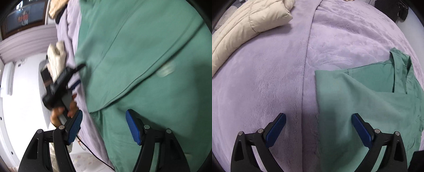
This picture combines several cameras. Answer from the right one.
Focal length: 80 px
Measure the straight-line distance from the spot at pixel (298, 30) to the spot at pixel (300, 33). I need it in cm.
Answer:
Approximately 1.6 centimetres
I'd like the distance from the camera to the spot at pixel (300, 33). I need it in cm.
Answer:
Approximately 19.8 centimetres
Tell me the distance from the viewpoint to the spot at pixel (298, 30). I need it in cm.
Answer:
Approximately 19.5 centimetres
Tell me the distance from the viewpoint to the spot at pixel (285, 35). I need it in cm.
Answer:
Approximately 18.7 centimetres
